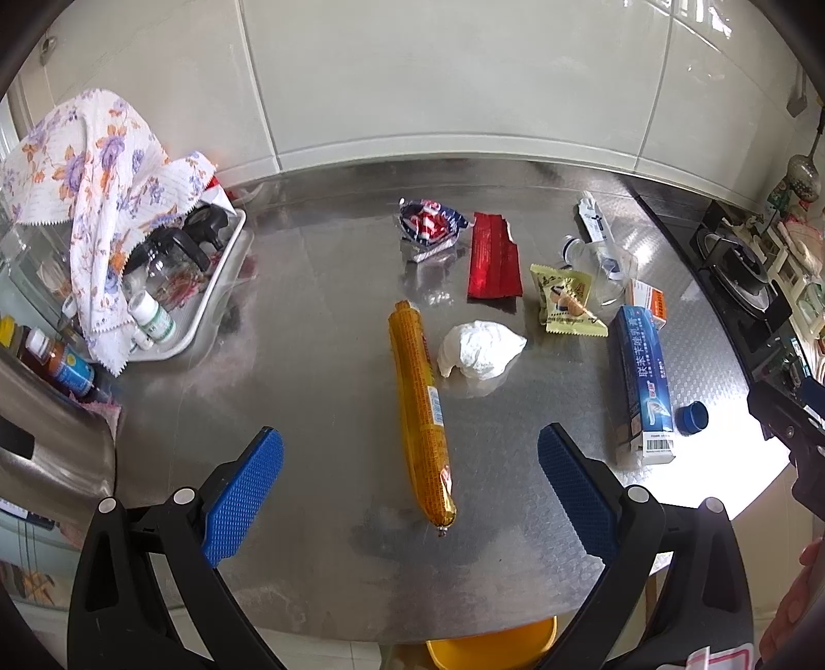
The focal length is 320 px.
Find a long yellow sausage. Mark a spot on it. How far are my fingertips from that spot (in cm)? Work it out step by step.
Where the fingertips would meet: at (409, 420), depth ≈ 13.1 cm
Long yellow sausage: at (421, 406), depth ≈ 22.4 cm
Forward = object depth − fingertip depth = 22.4 − 13.1 = 9.3 cm
Right of the fingertips ≈ 0.8 cm
Down from the fingertips ≈ 1.5 cm
Distance = √(forward² + right² + down²) = √(9.3² + 0.8² + 1.5²) = 9.5 cm
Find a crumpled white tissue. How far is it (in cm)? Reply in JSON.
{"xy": [479, 351], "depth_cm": 23.2}
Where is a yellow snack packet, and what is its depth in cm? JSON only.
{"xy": [567, 302], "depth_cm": 24.8}
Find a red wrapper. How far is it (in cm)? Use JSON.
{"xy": [492, 263], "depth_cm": 32.1}
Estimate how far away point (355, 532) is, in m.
0.197
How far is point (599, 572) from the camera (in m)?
0.160
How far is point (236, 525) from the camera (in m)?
0.069
